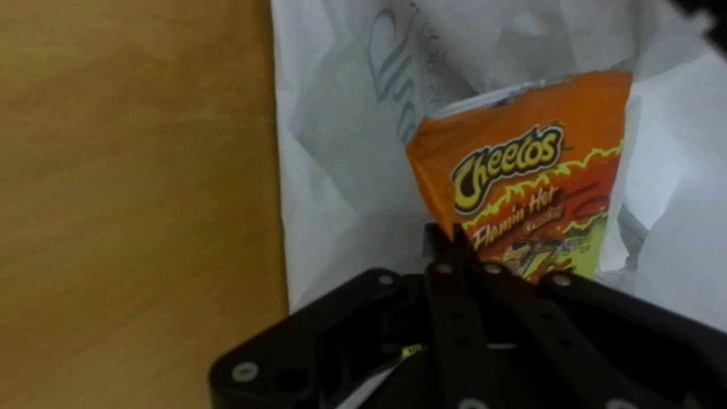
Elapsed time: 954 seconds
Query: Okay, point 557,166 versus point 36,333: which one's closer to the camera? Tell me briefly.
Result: Looks like point 36,333.
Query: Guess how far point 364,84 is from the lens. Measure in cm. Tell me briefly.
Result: Close to 20.3 cm.
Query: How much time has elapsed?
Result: 954 seconds
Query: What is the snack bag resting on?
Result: The snack bag is on crumpled white paper or plastic.
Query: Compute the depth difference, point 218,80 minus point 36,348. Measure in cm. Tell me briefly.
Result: 4.3 cm behind.
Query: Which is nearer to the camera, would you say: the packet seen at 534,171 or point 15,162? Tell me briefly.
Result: Point 15,162.
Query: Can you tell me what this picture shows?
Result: A black robotic gripper is over an orange Cheetos Flamin' Hot bag lying on crumpled white material with a wooden surface to the left.
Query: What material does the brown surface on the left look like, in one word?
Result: Wood
